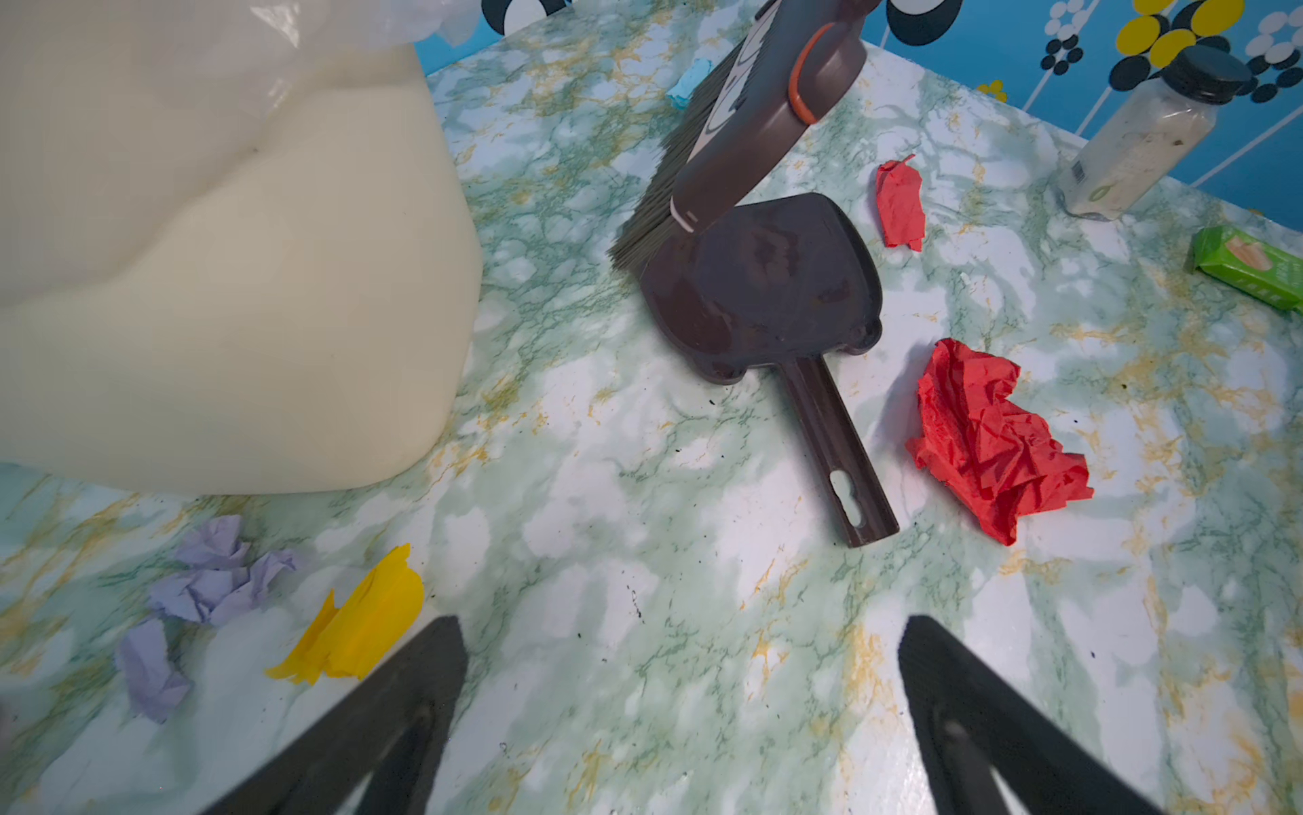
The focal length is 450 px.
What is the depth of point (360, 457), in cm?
20.6
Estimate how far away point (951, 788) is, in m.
0.08
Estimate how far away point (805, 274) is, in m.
0.32
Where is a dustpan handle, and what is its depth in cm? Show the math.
Location: (811, 388)
Edge pixels: (814, 459), (859, 438)
Size in pixels = √((859 − 814)² + (459 − 438)²) = 50 px
Physical size ≈ 2.9 cm
Distance = focal length × physical size / size in pixels = 450 × 2.9 / 50 = 26.1 cm
